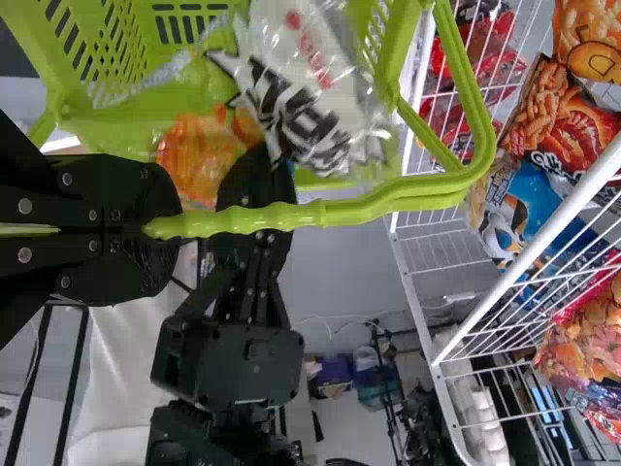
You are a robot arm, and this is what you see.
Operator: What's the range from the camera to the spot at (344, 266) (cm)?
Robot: 237.6 cm
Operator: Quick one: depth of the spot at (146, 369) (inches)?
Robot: 44.6 in
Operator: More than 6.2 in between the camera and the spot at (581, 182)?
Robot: Yes
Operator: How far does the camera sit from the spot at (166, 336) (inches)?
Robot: 9.2 in
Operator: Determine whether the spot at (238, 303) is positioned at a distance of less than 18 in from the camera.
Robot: Yes
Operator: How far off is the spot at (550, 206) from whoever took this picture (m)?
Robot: 0.528 m
